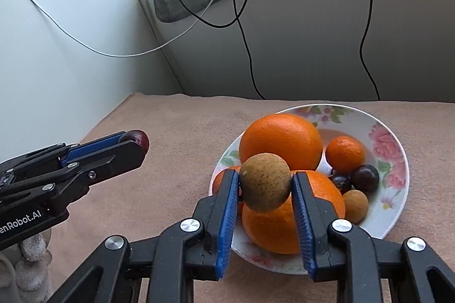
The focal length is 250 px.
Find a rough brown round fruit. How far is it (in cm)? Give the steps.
Location: (264, 174)
Endpoints: (260, 153), (271, 210)
Apparent size = √((271 − 260)² + (210 − 153)²) = 58 px
Real size ≈ 2.8 cm
Distance = focal length × real size ÷ apparent size = 250 × 2.8 ÷ 58 = 12.1 cm
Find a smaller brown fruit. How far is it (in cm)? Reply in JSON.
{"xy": [356, 203], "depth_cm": 17.3}
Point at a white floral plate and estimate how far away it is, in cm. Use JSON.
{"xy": [334, 119], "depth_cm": 25.7}
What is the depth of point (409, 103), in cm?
27.0
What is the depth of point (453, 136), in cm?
21.3
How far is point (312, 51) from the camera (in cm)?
42.9
